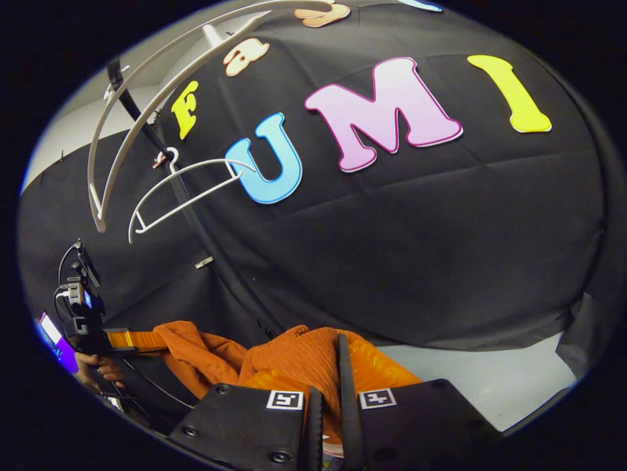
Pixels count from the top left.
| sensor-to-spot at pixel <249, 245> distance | 846 mm |
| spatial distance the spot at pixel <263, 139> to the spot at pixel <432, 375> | 1171 mm |
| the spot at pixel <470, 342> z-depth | 531 mm |
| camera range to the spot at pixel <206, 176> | 800 mm |
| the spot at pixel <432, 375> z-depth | 551 mm |
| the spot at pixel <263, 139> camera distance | 593 mm |
